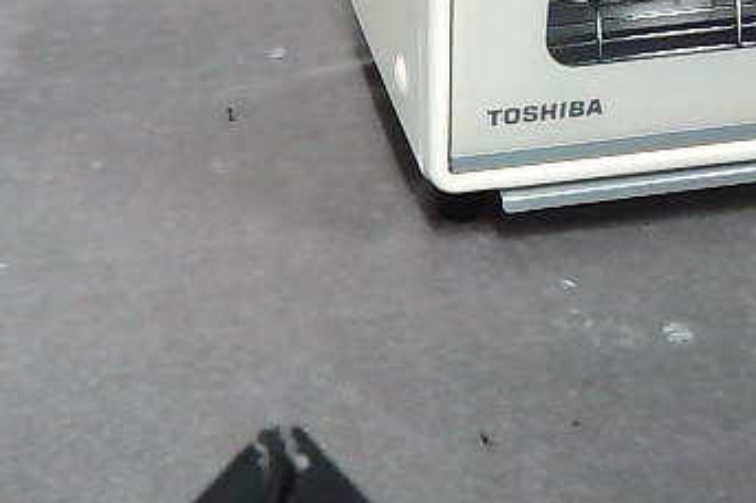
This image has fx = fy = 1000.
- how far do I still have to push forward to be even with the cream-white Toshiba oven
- 9.9 inches
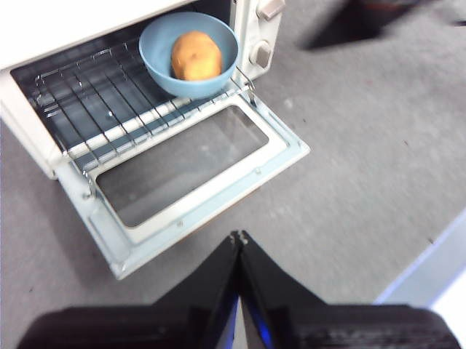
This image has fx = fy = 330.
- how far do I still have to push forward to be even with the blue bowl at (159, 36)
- 13.8 inches
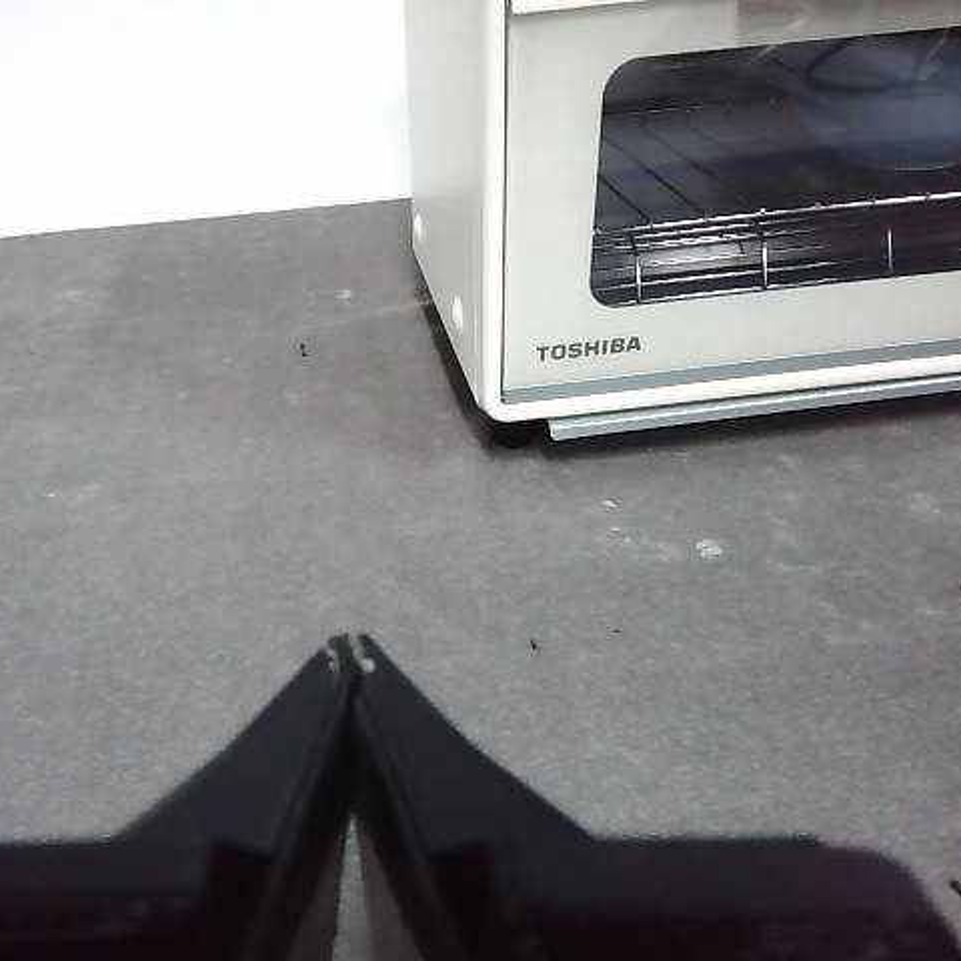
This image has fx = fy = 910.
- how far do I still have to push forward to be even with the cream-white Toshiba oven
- 9.7 inches
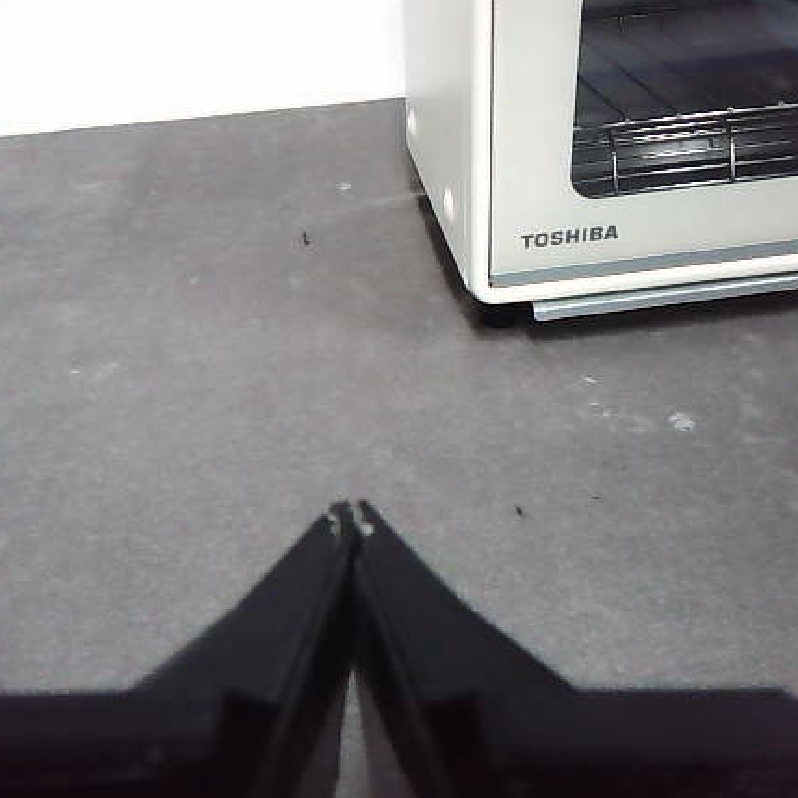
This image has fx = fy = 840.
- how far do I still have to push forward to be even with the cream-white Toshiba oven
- 9.4 inches
